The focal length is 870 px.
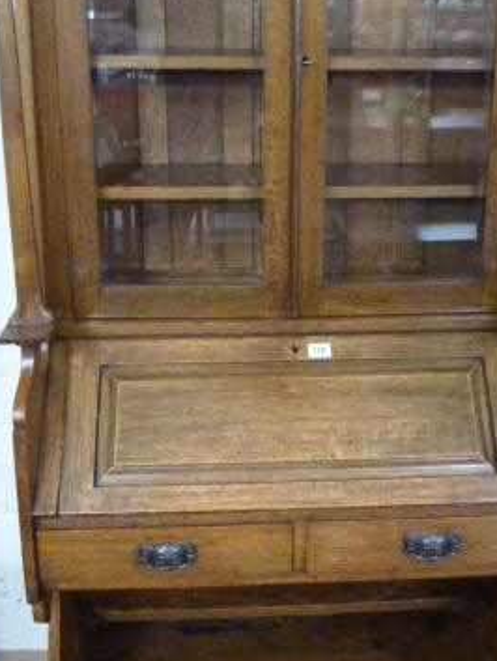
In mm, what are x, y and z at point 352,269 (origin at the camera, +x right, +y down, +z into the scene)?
(184, -108, 1526)

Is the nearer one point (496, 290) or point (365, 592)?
point (496, 290)

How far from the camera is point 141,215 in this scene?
5.01ft

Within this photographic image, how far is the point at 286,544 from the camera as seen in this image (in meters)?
1.45

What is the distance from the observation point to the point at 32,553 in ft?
4.74

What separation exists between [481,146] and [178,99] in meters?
0.53

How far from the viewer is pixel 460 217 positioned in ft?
4.93

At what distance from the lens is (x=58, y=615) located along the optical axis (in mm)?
1612

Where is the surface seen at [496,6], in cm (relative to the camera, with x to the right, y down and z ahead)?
(40, -53, 135)

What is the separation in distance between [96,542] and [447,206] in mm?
816

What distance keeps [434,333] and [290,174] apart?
14.9 inches

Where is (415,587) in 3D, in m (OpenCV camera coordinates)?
(0.36, 0.54, 1.88)

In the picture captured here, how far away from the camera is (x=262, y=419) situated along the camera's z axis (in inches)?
57.7

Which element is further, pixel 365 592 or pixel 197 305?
pixel 365 592

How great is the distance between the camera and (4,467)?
6.49 feet

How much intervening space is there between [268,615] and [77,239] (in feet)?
2.99

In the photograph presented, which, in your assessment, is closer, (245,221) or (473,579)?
(245,221)

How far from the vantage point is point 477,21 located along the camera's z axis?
1392 millimetres

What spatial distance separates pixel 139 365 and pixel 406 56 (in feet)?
2.29

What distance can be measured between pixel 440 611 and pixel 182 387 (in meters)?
0.89

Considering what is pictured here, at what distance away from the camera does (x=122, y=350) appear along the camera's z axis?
59.3 inches
